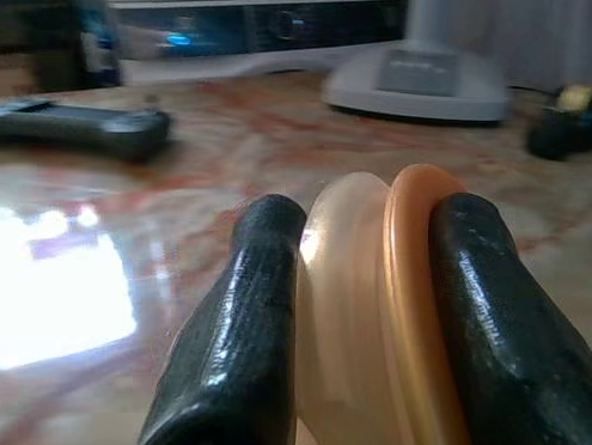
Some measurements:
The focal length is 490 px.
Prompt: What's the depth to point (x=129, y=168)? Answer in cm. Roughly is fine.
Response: 47cm

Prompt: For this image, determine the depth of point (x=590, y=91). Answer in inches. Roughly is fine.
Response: 20in

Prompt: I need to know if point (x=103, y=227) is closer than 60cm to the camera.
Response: Yep

